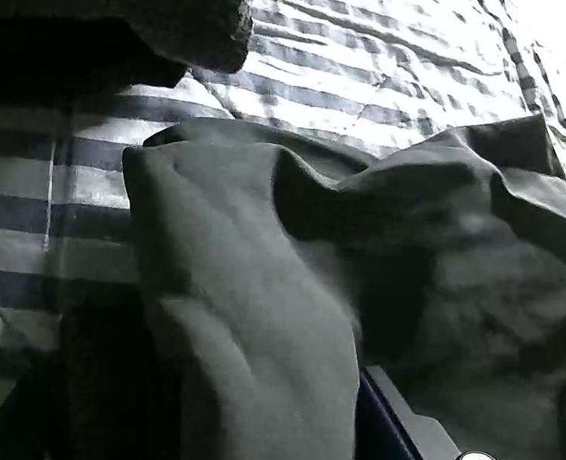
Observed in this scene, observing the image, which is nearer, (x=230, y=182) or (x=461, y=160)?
(x=230, y=182)

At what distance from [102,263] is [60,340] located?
0.03 meters

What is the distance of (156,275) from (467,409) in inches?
4.50

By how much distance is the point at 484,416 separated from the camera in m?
0.14

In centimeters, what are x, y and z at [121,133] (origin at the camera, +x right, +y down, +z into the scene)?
(-4.8, -2.9, 13.2)

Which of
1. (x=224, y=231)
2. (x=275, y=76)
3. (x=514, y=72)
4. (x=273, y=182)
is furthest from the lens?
(x=514, y=72)

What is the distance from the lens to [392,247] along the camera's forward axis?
12.7cm

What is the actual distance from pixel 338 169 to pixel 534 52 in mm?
272

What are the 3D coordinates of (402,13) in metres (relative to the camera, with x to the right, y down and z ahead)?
(0.069, -0.117, 0.230)

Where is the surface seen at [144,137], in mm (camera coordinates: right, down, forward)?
(-42, -28, 135)

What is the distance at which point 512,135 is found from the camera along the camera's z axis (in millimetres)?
166

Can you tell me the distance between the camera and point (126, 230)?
0.12 m

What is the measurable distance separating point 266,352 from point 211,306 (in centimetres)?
1.3

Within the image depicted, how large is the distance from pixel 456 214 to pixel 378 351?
4.6cm

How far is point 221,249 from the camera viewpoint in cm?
9.0

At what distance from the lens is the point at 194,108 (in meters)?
0.15

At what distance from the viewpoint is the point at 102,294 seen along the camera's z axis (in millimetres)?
113

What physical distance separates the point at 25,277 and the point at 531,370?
167 millimetres

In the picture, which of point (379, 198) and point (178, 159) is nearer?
point (178, 159)

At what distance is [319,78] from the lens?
178 millimetres

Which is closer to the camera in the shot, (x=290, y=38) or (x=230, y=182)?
(x=230, y=182)

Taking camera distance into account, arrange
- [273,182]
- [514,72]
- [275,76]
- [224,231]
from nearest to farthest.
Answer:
[224,231] → [273,182] → [275,76] → [514,72]

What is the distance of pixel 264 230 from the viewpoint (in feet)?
0.34
